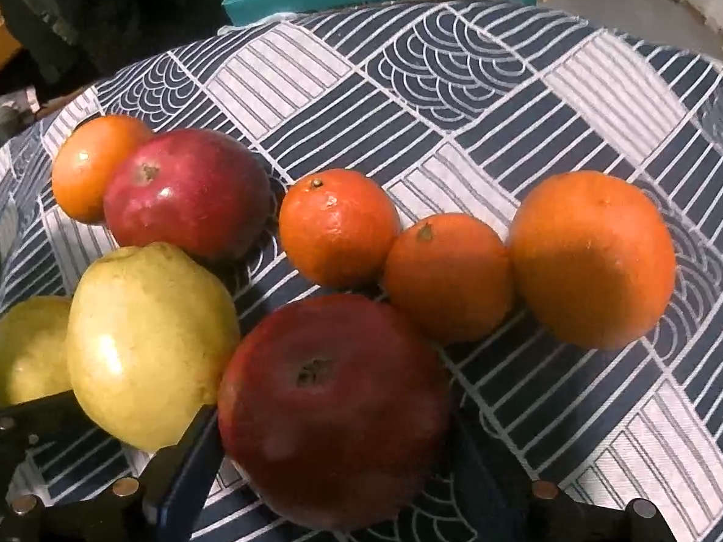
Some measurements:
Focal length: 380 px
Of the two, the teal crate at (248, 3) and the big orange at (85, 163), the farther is the teal crate.
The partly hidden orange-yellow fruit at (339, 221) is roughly 42 mm across.
